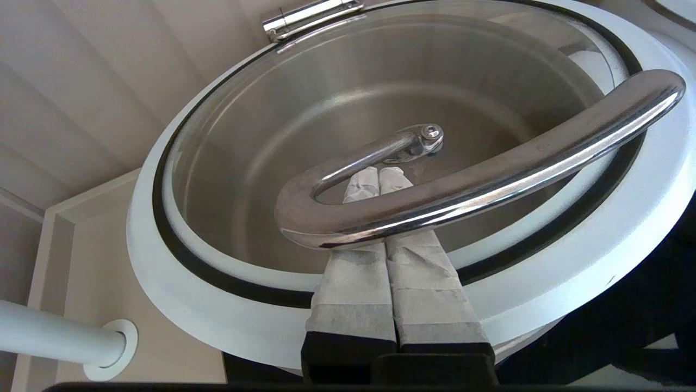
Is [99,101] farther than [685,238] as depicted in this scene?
Yes

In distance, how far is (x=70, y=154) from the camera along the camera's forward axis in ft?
1.403

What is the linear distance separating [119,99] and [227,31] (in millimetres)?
146

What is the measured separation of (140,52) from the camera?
0.375 m

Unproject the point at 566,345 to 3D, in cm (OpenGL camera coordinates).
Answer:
(17.6, -11.1, -27.7)

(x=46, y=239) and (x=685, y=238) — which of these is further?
(x=46, y=239)

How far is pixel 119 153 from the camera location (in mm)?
450

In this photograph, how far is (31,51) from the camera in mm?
342

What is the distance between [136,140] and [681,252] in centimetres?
58.0

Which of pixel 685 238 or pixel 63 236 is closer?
pixel 685 238

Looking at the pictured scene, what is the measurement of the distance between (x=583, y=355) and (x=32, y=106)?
0.575 meters

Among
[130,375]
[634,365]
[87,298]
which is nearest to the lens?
[634,365]

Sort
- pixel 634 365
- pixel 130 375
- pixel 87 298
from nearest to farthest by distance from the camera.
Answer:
pixel 634 365, pixel 130 375, pixel 87 298

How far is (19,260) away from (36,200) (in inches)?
3.19

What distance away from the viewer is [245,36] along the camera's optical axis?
1.316ft

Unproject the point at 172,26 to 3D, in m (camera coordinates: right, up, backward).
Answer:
(-0.181, 0.187, -0.368)

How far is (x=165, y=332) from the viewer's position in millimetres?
346

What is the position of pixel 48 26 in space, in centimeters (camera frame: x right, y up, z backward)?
(-28.1, 16.9, -33.4)

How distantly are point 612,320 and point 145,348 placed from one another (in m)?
0.415

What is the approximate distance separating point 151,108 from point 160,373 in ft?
0.964

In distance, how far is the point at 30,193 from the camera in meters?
0.445

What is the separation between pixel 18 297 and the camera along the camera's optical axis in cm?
40.0

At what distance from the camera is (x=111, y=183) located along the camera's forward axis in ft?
1.523
